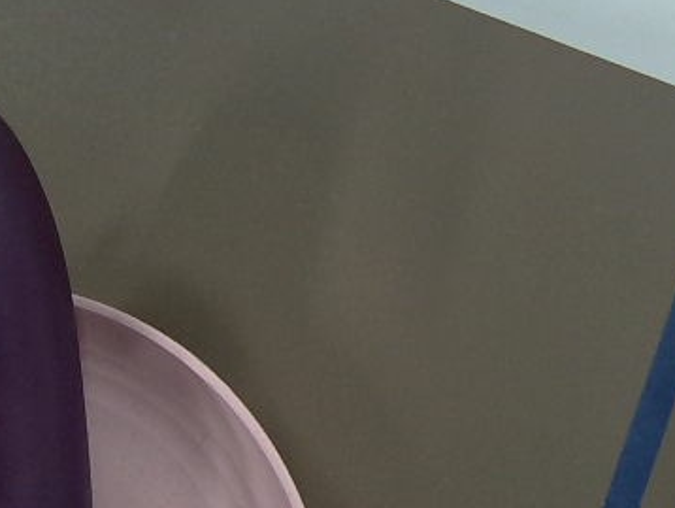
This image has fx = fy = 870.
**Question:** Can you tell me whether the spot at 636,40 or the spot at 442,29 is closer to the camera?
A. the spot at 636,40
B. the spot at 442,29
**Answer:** B. the spot at 442,29

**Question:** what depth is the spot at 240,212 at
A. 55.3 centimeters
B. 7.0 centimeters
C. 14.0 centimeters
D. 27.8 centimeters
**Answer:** D. 27.8 centimeters

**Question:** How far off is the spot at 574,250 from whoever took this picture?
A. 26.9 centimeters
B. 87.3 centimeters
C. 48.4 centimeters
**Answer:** A. 26.9 centimeters

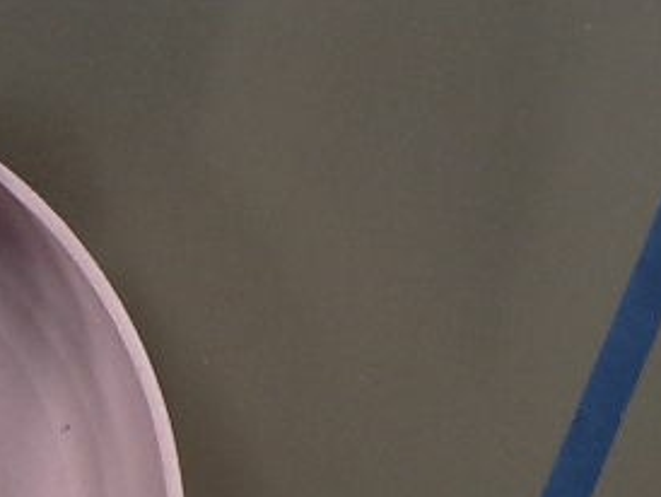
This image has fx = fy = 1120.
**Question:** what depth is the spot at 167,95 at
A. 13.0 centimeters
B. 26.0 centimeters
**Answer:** B. 26.0 centimeters

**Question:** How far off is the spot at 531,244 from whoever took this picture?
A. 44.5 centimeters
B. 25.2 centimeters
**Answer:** B. 25.2 centimeters

